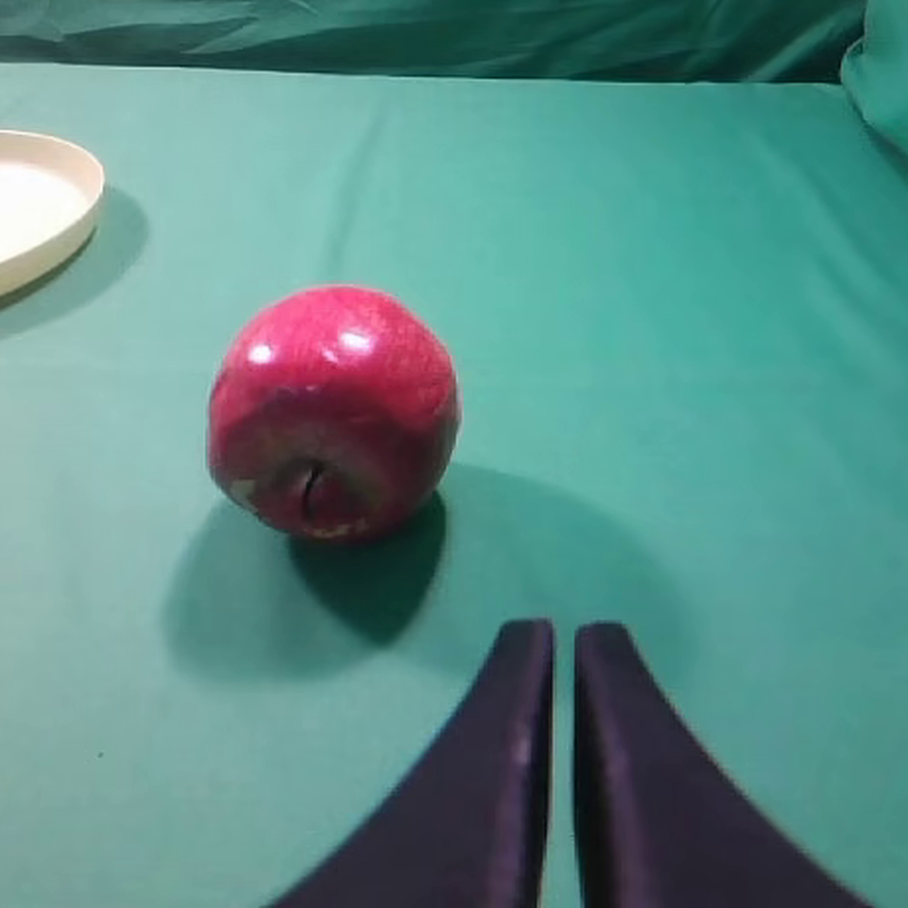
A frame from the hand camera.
the apple span across ... 0.072 metres
the apple observed depth ... 0.274 metres
